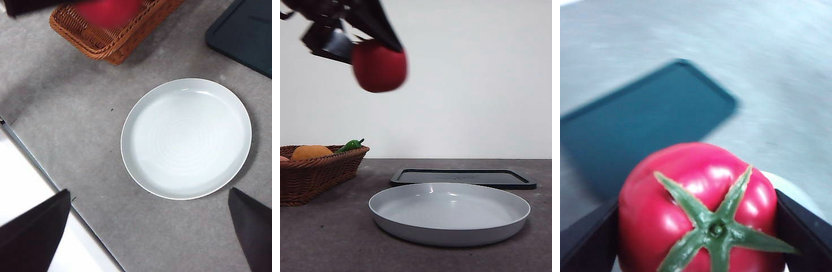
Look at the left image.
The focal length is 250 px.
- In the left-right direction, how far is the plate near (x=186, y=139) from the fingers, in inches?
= right 2.1
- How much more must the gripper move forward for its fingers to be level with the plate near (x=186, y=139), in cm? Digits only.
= 24.1
